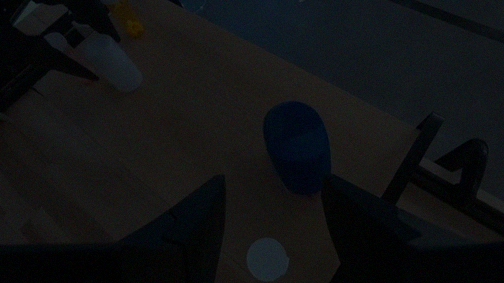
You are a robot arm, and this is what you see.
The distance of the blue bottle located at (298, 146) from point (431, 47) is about one thousand six hundred eight millimetres.
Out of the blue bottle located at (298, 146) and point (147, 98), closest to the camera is the blue bottle located at (298, 146).
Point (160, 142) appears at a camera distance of two hundred eighty-nine millimetres.
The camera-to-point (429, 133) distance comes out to two hundred twenty-five millimetres.
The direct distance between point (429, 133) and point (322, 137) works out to one hundred eleven millimetres.
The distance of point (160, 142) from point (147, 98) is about fifty-nine millimetres.
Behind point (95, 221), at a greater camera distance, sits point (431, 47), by nine hundred ninety-six millimetres.
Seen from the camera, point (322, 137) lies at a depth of one hundred seventy-six millimetres.
